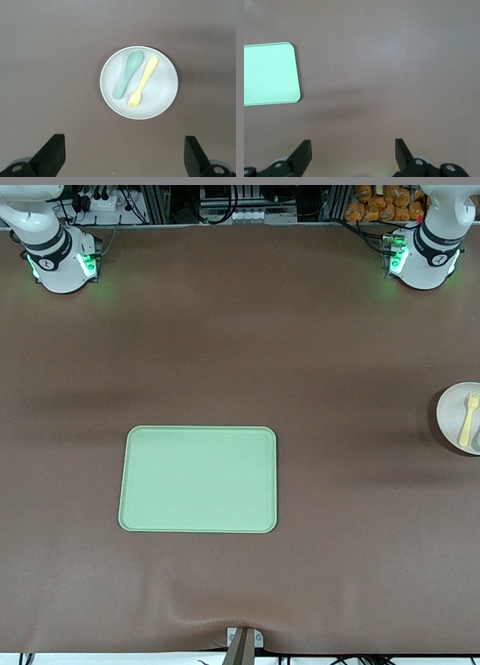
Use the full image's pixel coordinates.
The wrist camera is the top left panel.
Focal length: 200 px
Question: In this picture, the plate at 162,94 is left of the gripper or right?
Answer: Right, no doubt.

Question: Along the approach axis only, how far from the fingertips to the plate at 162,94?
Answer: Approx. 0.376m.

